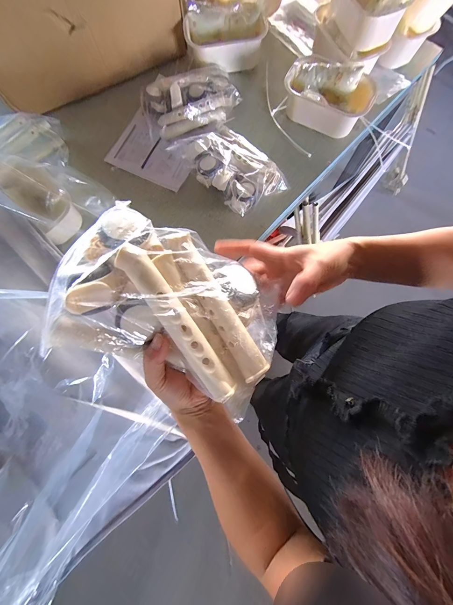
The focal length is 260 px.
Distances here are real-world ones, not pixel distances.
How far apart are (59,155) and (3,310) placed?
43.5cm

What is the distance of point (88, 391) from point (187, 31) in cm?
84.5

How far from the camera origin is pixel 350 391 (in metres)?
0.238

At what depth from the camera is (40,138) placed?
0.634 meters

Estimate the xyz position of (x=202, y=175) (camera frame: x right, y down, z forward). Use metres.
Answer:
(-0.056, -0.294, 0.608)

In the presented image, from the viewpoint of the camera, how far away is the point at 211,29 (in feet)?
2.197

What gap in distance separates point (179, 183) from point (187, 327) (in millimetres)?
506

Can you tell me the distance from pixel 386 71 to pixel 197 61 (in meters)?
0.503

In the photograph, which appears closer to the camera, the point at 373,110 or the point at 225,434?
the point at 225,434

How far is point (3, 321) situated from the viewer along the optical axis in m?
0.397

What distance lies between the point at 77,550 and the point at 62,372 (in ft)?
0.976

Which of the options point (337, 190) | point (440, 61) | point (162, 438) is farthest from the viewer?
point (440, 61)

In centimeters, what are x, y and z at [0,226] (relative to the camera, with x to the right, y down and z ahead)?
(-38.8, -13.1, 45.0)

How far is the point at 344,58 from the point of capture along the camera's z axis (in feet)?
2.057

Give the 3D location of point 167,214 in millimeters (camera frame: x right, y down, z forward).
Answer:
(-141, -208, 625)

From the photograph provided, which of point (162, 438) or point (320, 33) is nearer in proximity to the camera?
point (162, 438)

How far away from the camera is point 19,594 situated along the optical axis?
362 mm

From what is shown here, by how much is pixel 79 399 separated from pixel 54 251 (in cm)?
26.9

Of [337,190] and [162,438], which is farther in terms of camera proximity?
[337,190]

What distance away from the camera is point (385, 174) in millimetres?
1432

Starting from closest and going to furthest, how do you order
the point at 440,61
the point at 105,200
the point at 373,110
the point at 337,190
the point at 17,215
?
the point at 17,215 → the point at 105,200 → the point at 373,110 → the point at 337,190 → the point at 440,61

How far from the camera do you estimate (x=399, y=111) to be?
1.130 metres

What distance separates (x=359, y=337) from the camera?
27.1cm
